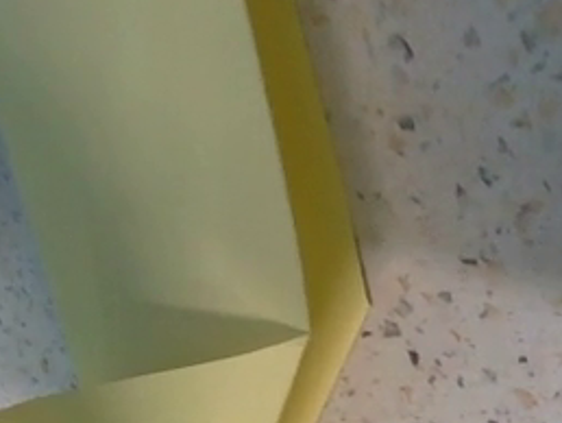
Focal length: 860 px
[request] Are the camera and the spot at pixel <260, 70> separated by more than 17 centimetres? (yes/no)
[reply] no
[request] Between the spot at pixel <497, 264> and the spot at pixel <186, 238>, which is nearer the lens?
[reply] The spot at pixel <497, 264> is the nearer one.
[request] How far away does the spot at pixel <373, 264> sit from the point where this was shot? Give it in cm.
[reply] Around 13 centimetres.
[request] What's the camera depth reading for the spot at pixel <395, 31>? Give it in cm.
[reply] Around 13 centimetres.
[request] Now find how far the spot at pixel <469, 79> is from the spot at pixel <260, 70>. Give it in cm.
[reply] Looks like 3 centimetres.
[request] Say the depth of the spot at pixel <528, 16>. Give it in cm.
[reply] The camera is 11 centimetres from the spot at pixel <528, 16>.
